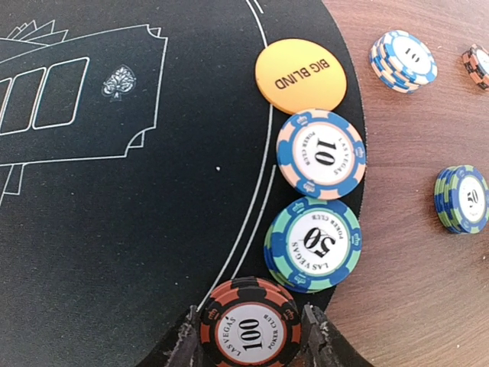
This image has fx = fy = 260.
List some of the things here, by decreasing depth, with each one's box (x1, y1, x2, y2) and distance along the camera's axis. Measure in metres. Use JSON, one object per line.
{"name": "blue peach poker chip", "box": [370, 52, 419, 94], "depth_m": 0.131}
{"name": "blue peach poker chip", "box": [374, 34, 426, 86], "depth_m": 0.127}
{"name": "yellow big blind button", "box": [255, 39, 347, 115], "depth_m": 0.123}
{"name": "blue white poker chip", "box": [369, 30, 438, 94], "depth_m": 0.120}
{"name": "black poker mat", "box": [0, 0, 365, 367], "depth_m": 0.113}
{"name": "green blue poker chip", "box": [435, 165, 489, 234], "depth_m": 0.109}
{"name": "blue peach poker chip", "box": [277, 109, 366, 200], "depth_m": 0.106}
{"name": "green blue poker chip", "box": [264, 223, 319, 294], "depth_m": 0.102}
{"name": "blue peach poker chip", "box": [264, 196, 362, 293], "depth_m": 0.101}

